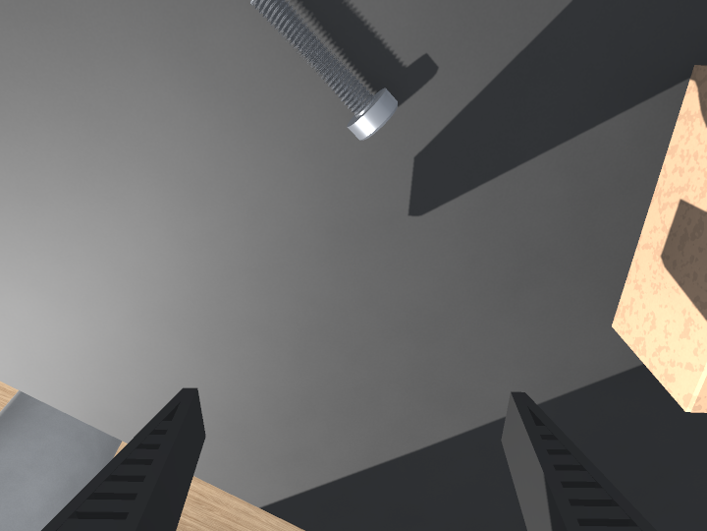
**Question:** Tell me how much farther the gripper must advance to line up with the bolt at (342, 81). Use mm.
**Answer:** roughly 53 millimetres

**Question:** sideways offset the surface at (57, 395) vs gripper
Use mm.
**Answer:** 114 millimetres left

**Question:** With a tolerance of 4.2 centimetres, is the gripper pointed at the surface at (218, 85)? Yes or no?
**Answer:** no

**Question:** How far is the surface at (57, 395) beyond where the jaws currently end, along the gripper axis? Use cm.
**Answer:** roughly 5.5 centimetres

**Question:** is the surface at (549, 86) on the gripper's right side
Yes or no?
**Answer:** yes

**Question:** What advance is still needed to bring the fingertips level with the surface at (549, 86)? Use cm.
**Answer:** roughly 6.4 centimetres

